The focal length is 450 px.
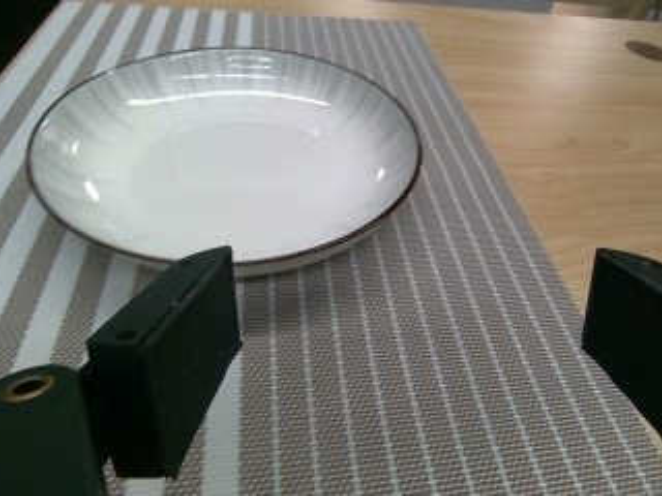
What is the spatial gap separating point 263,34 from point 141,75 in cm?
14.4

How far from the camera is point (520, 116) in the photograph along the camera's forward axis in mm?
315

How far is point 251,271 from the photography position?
6.85 inches

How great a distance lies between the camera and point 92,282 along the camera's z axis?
7.75 inches

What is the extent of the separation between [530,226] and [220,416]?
18.0 cm

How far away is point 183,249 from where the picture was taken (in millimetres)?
204

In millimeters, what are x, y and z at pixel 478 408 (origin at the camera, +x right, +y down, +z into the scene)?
(56, 61, 165)

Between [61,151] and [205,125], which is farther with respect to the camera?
[205,125]

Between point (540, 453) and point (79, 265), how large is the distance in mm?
200

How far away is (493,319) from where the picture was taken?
193 millimetres

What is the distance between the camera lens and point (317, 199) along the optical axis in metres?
0.234

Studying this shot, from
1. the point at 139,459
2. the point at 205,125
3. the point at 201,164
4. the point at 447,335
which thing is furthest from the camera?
the point at 205,125

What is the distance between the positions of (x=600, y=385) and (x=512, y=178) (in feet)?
0.441

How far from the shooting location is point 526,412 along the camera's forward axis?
16.5cm

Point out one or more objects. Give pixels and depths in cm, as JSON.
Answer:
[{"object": "striped placemat", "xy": [420, 381], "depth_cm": 17.2}]

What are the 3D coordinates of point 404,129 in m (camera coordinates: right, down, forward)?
(0.040, -0.064, 0.240)

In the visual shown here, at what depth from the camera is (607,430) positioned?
161 mm
